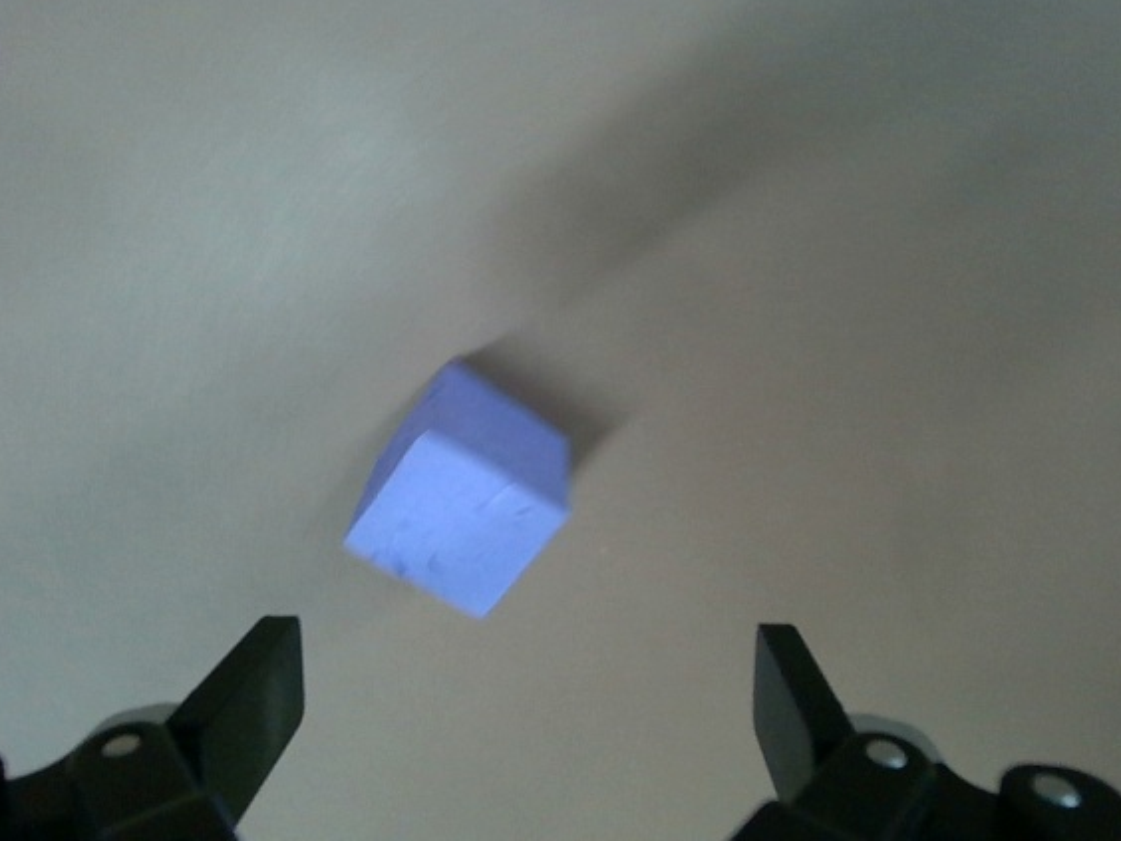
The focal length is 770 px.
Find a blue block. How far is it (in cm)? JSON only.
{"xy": [464, 502], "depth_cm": 27.4}
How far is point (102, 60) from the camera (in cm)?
26.7
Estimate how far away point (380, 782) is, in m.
0.407
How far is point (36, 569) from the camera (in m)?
0.349
